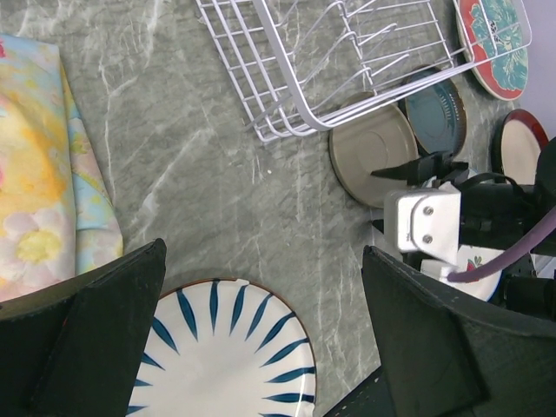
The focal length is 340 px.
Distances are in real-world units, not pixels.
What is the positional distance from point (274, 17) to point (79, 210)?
11.20 inches

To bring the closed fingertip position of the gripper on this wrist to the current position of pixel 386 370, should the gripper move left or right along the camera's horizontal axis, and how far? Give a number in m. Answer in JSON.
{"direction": "right", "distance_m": 0.043}

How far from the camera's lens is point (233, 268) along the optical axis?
0.315m

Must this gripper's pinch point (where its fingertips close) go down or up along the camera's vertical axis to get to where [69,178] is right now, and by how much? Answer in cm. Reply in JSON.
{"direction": "up", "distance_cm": 3.9}

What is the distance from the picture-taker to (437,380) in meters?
0.078

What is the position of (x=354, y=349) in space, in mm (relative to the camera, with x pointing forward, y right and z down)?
(378, 87, 155)

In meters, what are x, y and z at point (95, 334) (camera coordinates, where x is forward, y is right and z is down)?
(0.093, -0.050, 0.034)

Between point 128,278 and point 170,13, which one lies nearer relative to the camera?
point 128,278

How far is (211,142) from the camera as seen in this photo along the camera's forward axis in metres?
0.317

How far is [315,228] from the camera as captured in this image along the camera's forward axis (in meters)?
0.368

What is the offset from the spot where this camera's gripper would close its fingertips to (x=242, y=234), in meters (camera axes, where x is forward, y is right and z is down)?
(0.174, -0.026, 0.004)

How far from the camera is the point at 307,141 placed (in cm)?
37.5

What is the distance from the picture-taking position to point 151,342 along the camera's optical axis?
10.40 inches

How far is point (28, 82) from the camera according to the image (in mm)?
215

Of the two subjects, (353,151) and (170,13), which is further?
(353,151)

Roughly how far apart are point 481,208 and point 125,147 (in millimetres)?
298

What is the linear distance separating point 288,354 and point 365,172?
0.728 ft

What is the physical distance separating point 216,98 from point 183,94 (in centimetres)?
3.2

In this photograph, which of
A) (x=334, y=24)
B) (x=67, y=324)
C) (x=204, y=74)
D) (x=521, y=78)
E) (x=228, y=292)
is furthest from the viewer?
(x=521, y=78)

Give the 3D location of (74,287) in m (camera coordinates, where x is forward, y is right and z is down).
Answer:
(0.093, -0.056, 0.021)

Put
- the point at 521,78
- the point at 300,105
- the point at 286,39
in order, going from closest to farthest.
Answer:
the point at 300,105 < the point at 286,39 < the point at 521,78

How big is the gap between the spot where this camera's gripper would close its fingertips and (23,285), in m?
0.151

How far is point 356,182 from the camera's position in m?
0.400

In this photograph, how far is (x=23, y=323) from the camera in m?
0.067

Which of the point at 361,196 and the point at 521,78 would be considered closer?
the point at 361,196

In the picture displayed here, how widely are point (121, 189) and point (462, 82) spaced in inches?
21.51

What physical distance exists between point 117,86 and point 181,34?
0.268 ft
